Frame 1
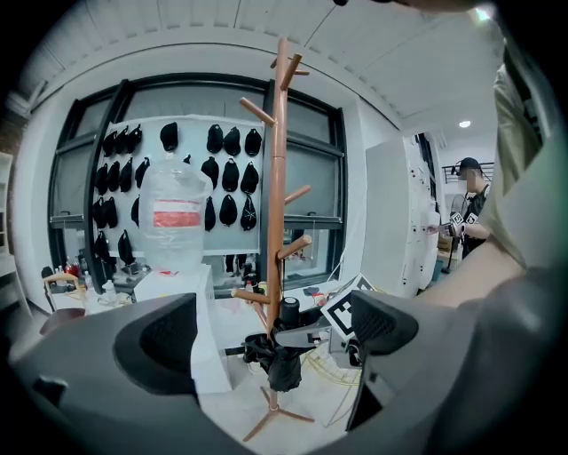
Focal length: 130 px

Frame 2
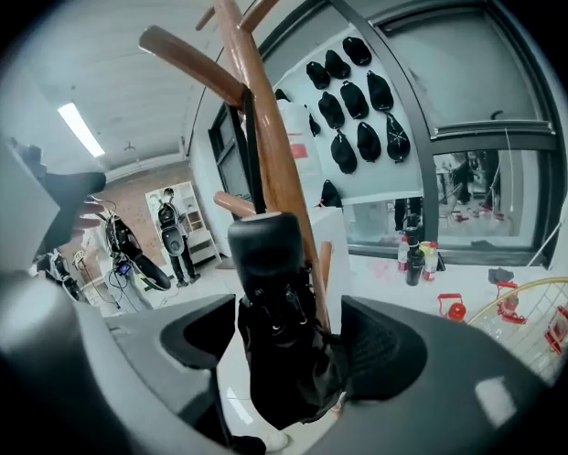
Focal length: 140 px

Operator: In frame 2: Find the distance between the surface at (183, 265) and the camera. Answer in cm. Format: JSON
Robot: {"value_cm": 221.2}
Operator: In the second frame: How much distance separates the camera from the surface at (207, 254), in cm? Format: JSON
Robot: {"value_cm": 281.5}
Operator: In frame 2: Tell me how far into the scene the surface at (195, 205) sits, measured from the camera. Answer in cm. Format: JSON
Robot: {"value_cm": 269.3}
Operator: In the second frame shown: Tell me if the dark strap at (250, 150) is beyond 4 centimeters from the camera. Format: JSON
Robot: {"value": true}
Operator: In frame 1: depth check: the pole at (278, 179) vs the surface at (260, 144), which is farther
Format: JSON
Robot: {"value": "surface at (260, 144)"}
